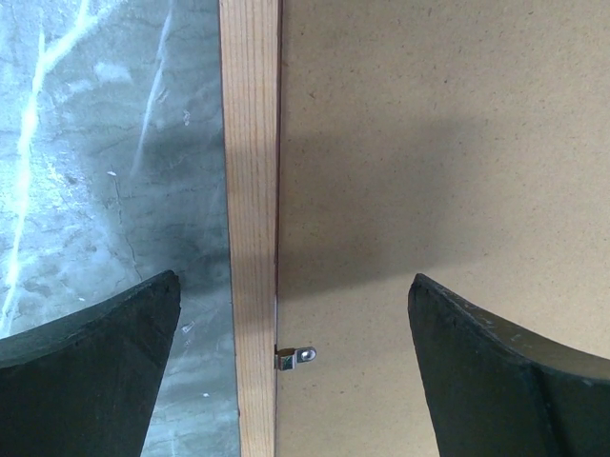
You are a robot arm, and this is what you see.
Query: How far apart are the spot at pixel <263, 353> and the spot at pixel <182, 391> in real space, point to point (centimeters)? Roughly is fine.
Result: 4 cm.
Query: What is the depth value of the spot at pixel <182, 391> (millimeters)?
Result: 179 mm.
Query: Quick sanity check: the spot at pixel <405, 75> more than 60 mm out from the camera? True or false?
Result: True.
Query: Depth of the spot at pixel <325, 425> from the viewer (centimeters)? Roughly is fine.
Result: 20 cm.
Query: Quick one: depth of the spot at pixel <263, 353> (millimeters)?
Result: 171 mm.
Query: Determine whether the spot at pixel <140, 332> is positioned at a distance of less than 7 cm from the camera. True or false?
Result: False.
